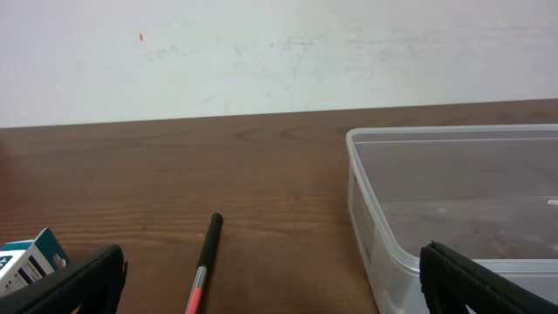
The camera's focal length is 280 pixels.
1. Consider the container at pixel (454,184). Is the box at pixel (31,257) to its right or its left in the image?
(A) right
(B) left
(B)
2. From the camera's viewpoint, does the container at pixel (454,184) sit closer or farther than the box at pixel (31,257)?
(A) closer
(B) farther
(B)
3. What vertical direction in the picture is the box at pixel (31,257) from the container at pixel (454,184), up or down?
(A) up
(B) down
(B)
